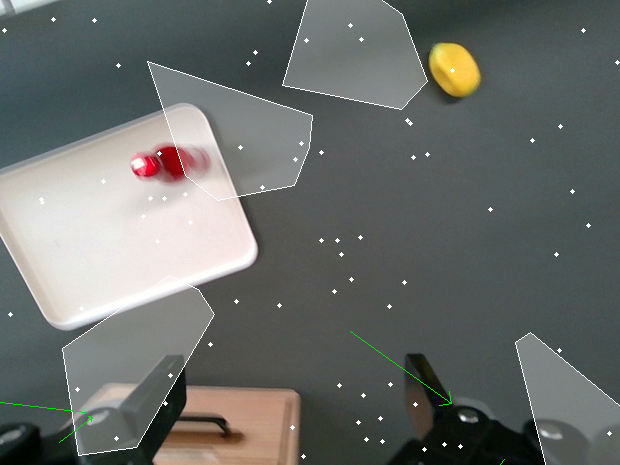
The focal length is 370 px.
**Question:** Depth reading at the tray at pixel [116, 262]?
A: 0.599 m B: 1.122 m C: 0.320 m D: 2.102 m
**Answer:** A: 0.599 m

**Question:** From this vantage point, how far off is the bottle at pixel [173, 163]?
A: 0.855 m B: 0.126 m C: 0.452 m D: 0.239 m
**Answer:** C: 0.452 m

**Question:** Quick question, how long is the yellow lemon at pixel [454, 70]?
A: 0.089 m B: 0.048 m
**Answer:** A: 0.089 m

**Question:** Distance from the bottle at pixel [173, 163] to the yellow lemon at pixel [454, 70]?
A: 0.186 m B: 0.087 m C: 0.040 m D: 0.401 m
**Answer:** D: 0.401 m

